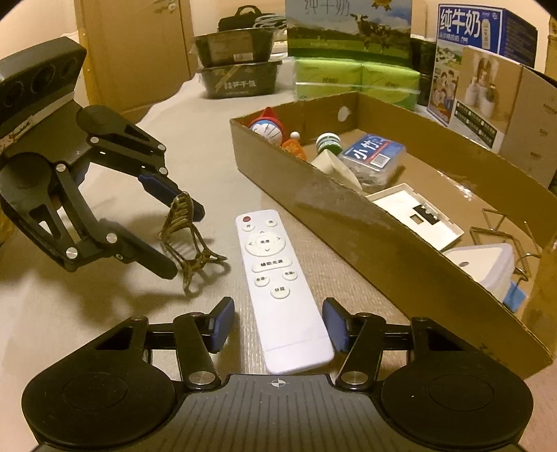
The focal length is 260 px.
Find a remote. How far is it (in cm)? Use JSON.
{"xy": [295, 339], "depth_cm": 13.6}
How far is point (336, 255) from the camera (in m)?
0.201
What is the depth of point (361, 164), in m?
0.242
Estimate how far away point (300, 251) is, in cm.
20.7
